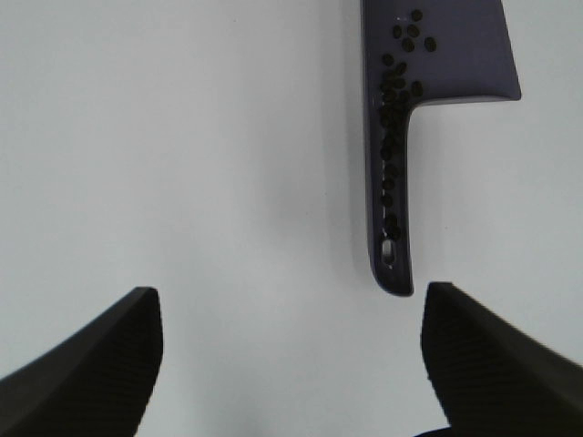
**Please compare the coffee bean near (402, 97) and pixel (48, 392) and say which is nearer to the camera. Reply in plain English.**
Pixel (48, 392), I think.

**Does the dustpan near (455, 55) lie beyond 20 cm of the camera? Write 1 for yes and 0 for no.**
1

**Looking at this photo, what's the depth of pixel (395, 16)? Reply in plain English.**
34.0 cm from the camera.

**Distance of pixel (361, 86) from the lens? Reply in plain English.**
Close to 34.7 cm.

